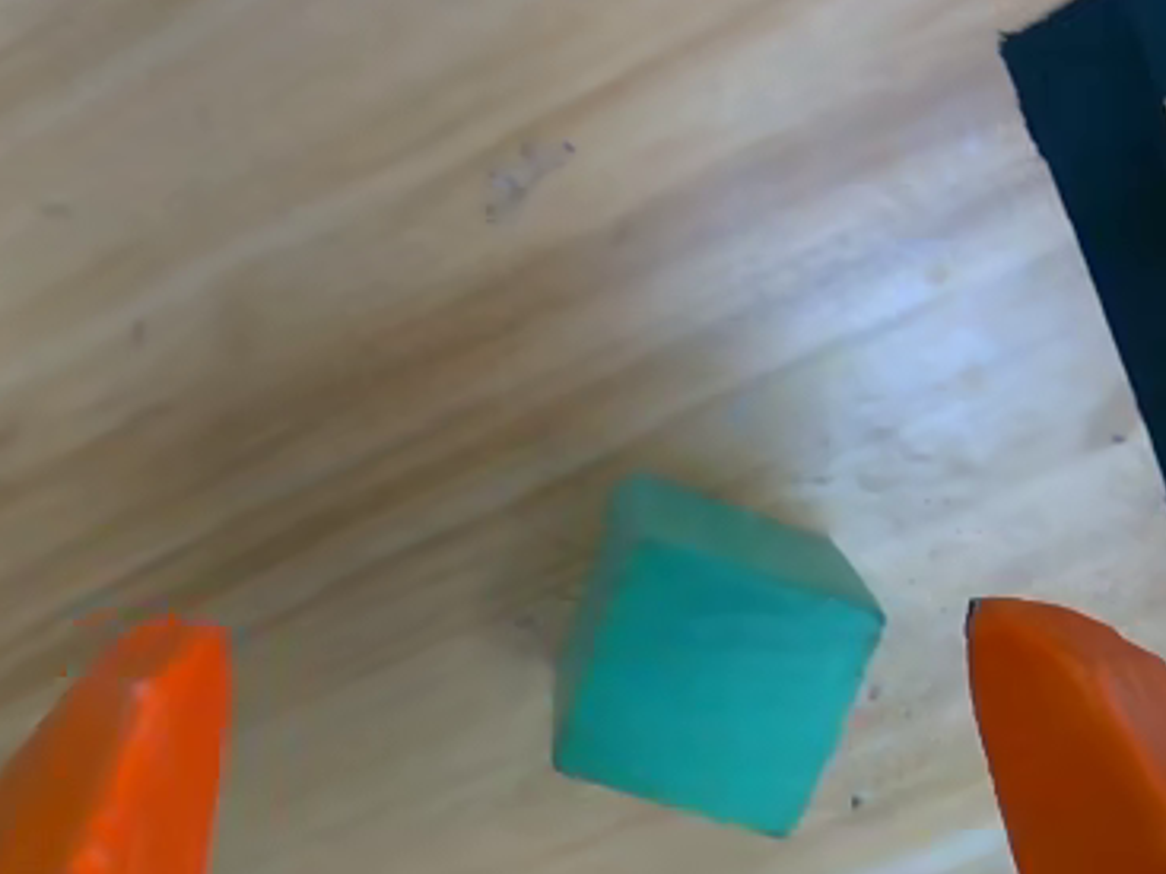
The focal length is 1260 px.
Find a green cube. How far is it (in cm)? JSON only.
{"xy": [713, 653], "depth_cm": 18.7}
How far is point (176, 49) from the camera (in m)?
0.20
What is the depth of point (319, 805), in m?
0.24
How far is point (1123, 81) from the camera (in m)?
0.20
